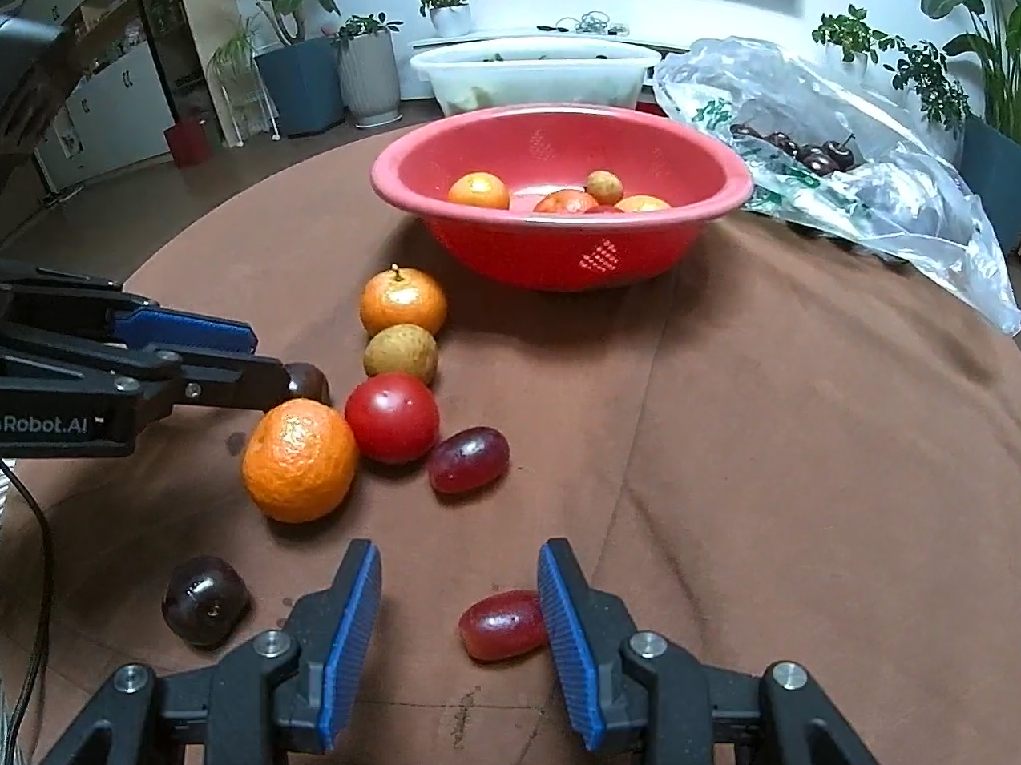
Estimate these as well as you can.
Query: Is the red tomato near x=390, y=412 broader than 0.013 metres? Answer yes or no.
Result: yes
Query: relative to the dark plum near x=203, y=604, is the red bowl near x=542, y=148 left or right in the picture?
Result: right
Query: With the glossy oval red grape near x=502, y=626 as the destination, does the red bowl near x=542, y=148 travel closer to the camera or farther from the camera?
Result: closer
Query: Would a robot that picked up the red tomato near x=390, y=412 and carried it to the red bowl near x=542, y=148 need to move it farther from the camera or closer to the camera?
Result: farther
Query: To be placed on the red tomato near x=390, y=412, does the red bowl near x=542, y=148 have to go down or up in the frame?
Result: down
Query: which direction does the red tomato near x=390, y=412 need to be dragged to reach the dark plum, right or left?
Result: left
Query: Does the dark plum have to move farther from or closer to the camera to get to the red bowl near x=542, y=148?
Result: farther
